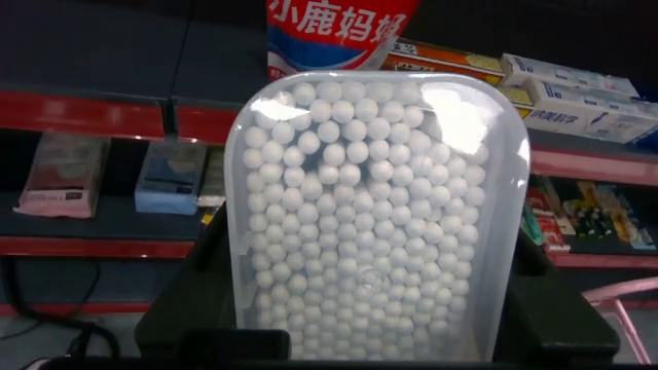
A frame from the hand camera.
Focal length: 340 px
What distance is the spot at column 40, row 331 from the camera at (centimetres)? 100.3cm
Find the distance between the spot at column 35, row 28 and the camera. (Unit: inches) 14.5in
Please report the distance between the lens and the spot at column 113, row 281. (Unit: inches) 38.7in
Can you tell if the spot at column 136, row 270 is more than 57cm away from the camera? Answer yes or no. Yes
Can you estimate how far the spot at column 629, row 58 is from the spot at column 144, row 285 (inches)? 50.4in
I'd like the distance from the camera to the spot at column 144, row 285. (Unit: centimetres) 99.1cm
